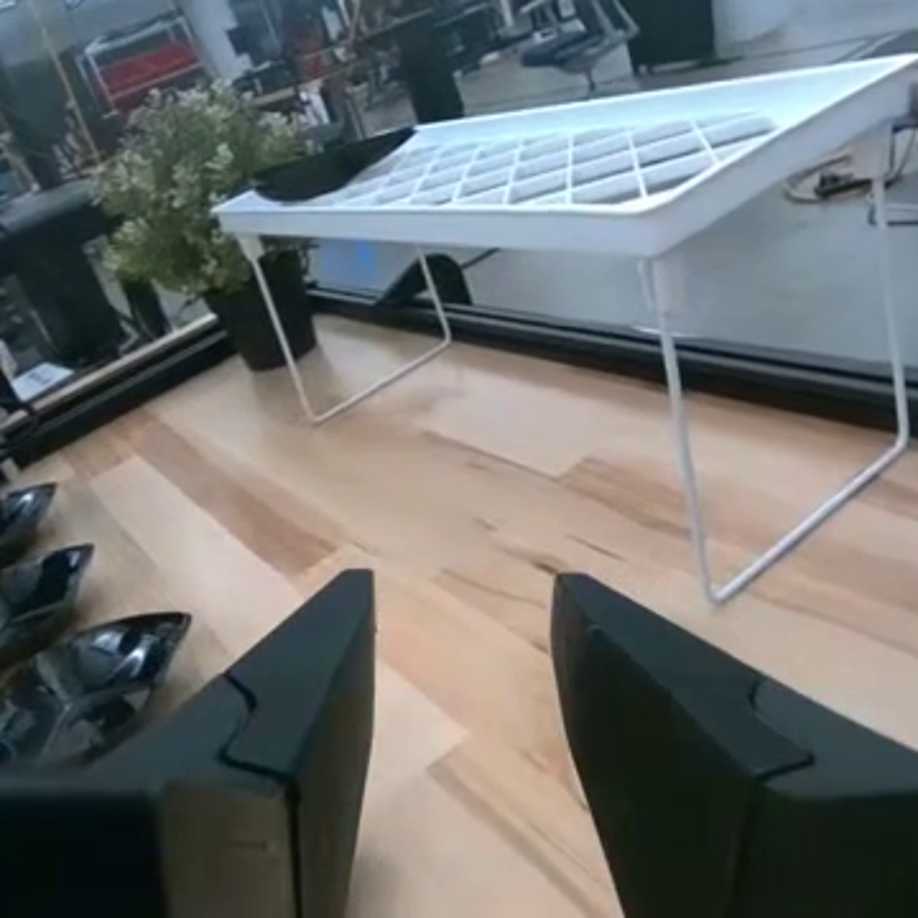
Is the rack @ (592, 167) positioned to the left or right of the gripper in this frame?
right

How far off is the rack @ (592, 167) from whoever took this picture? Give it in centimeters.
roughly 32.2 cm

Using the camera on my hand, how far up or down is the rack @ (592, 167) from where I point? Give it in centimeters.
5.0 cm up

